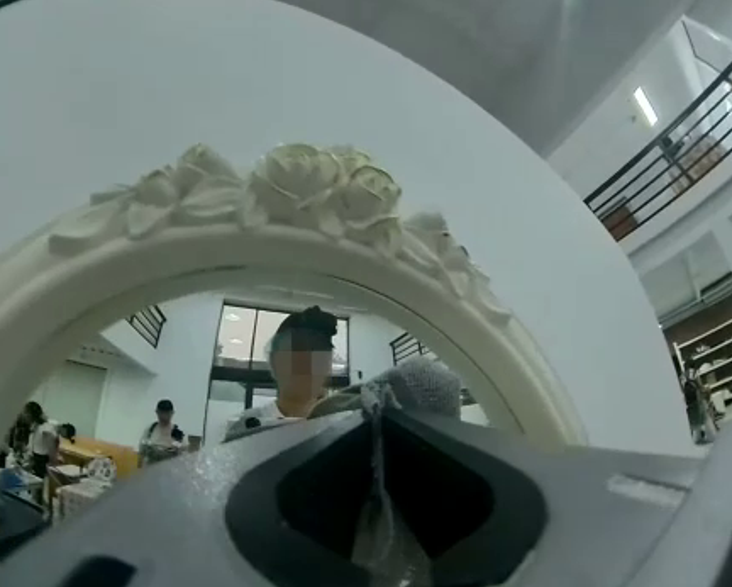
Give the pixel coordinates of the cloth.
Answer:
(415, 385)

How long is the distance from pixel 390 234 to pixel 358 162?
61 mm

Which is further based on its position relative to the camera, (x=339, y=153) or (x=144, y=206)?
(x=339, y=153)

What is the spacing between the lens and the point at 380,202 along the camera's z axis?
16.7 centimetres

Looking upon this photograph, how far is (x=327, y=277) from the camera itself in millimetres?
181

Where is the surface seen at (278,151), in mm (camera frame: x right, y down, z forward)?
(-57, -93, 150)

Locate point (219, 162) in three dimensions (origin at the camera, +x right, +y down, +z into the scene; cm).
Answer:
(-8.8, -7.9, 13.1)

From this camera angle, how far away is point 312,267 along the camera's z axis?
172 millimetres

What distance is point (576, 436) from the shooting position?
0.167 metres

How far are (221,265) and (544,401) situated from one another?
0.258m

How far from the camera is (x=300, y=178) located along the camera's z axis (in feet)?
0.490

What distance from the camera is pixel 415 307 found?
0.632 feet

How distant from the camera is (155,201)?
0.367 feet

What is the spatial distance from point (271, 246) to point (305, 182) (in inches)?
1.80

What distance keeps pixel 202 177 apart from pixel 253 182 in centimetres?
3.0

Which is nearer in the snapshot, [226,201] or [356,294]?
[226,201]

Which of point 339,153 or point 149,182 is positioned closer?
point 149,182

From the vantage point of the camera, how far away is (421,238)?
0.583 feet
